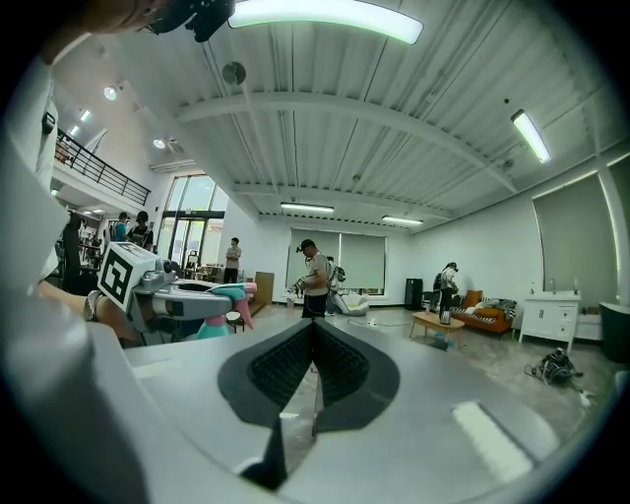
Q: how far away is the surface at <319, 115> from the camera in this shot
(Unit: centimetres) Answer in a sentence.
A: The surface at <319, 115> is at a depth of 138.9 centimetres.
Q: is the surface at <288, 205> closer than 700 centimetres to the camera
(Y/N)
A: Y
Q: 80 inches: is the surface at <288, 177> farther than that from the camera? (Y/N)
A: Y
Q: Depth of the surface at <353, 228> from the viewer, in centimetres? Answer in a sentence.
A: In camera coordinates, the surface at <353, 228> has a depth of 503.5 centimetres.
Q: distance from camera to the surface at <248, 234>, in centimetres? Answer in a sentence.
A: From the viewpoint of this photo, the surface at <248, 234> is 483.2 centimetres away.
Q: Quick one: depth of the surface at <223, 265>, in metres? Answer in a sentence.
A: The camera sees the surface at <223, 265> at a depth of 4.446 metres.
